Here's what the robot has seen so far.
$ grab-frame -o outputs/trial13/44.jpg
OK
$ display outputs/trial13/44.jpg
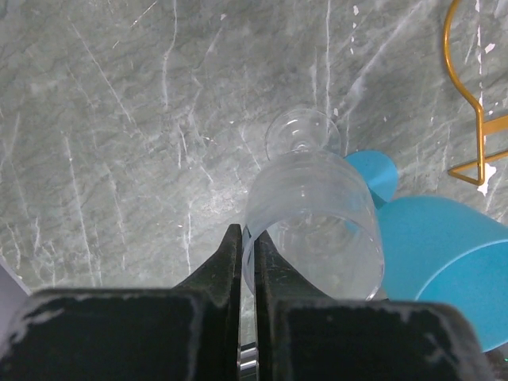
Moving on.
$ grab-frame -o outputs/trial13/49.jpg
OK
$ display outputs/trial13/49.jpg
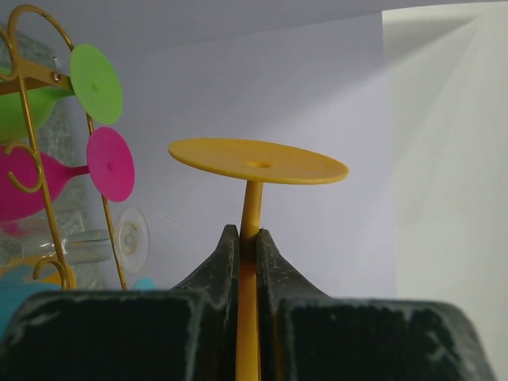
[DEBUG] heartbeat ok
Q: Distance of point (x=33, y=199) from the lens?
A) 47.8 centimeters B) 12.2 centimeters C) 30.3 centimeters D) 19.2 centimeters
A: C) 30.3 centimeters
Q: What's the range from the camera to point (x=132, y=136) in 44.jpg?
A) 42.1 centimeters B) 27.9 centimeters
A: B) 27.9 centimeters
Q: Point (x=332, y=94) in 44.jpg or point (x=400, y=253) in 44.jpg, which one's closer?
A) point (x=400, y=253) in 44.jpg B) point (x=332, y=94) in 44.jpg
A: A) point (x=400, y=253) in 44.jpg
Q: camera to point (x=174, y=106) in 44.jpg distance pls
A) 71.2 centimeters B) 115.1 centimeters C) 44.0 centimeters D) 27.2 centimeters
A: D) 27.2 centimeters
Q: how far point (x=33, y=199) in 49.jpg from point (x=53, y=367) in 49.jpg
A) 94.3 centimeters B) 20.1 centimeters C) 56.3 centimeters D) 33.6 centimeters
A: D) 33.6 centimeters
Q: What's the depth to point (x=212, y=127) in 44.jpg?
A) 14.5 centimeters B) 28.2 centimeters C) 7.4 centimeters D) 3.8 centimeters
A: B) 28.2 centimeters
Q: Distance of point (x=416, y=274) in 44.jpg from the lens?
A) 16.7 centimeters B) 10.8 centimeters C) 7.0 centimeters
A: A) 16.7 centimeters
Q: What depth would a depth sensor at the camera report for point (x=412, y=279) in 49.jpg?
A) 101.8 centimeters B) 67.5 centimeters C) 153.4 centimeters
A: A) 101.8 centimeters
